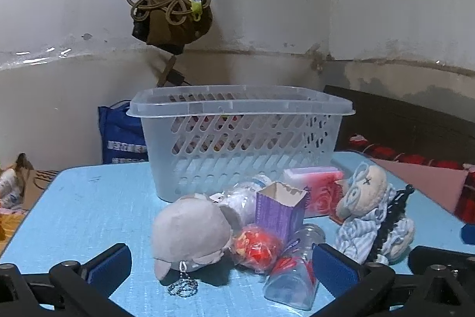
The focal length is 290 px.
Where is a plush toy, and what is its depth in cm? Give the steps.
Location: (191, 233)
Edge pixels: (151, 249), (225, 219)
Span in pixels = √((225 - 151)² + (249 - 219)²) = 80 px
True span ≈ 6.8 cm
Depth = focal length × true span / span in pixels = 290 × 6.8 / 80 = 24.6 cm
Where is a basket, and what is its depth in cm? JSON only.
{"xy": [211, 138], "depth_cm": 32.2}
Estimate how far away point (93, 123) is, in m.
1.065
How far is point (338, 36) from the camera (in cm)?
131.5
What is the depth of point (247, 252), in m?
0.236
